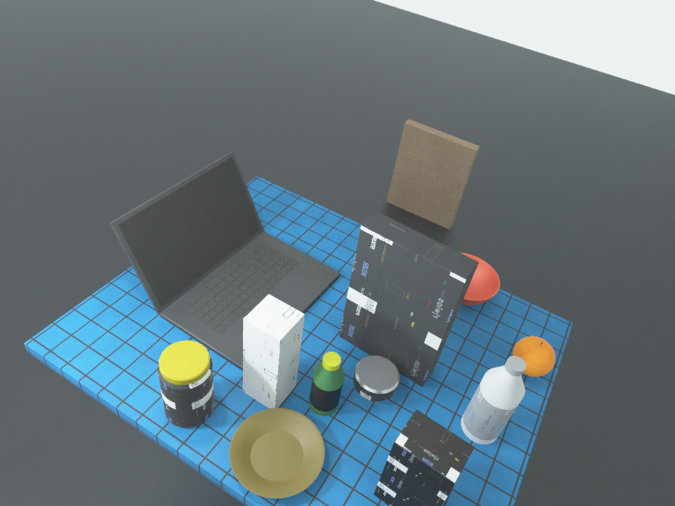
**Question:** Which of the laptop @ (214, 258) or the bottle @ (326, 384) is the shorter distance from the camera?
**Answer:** The bottle

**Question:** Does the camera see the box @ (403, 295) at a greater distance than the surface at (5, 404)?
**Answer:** No

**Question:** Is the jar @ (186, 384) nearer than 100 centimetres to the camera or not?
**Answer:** Yes

